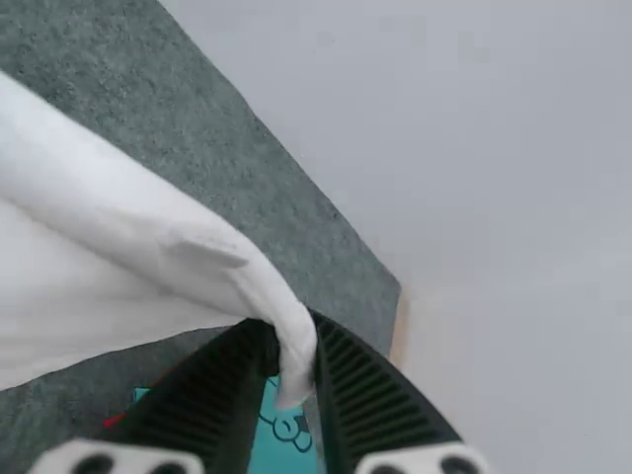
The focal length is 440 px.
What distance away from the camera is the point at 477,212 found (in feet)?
1.942

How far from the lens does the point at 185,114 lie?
0.460 meters

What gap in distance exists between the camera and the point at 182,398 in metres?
0.090

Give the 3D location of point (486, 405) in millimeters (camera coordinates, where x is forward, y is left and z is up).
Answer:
(564, -202, -212)

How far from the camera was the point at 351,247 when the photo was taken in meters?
0.627

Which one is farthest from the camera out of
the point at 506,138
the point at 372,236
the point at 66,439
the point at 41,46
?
the point at 372,236

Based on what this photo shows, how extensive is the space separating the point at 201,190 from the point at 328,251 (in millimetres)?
198

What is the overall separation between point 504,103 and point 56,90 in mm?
426

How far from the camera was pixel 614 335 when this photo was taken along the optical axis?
1.756ft

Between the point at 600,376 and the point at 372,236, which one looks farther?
the point at 372,236

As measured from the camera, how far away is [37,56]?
35.7 cm

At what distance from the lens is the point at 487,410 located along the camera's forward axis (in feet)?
1.839

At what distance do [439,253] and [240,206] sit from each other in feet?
1.055

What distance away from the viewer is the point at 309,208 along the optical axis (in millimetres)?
577

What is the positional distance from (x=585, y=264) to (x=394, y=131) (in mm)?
306

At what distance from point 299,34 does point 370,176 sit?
7.70 inches

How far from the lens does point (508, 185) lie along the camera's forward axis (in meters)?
0.551

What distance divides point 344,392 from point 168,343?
322mm

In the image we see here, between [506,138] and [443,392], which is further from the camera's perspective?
[443,392]

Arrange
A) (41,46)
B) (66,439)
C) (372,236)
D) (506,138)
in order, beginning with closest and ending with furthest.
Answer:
(66,439) < (41,46) < (506,138) < (372,236)

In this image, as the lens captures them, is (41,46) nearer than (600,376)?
Yes

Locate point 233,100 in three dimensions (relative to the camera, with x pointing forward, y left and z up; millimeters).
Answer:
(521, 108, 160)

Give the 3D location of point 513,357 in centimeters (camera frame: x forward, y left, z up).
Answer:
(58.1, -24.4, -15.6)
